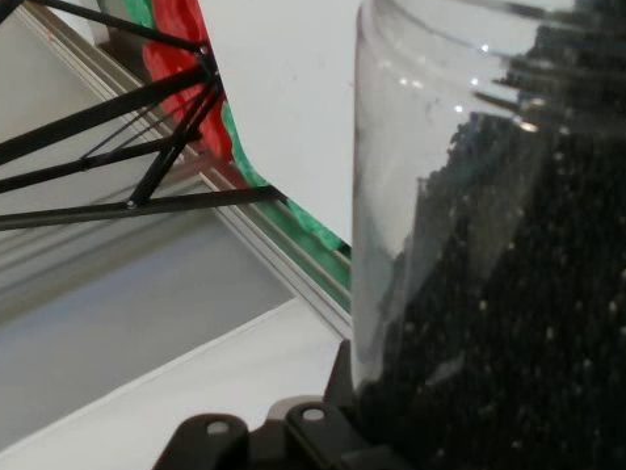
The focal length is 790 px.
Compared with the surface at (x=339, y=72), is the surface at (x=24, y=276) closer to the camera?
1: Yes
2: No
2
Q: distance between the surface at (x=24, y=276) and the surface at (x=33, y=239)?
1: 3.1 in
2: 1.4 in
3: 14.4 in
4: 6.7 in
1
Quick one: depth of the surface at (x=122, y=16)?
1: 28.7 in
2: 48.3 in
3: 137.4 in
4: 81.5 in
2
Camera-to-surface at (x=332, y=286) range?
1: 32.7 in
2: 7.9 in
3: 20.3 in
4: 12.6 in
1
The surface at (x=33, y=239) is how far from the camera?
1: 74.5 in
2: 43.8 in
2
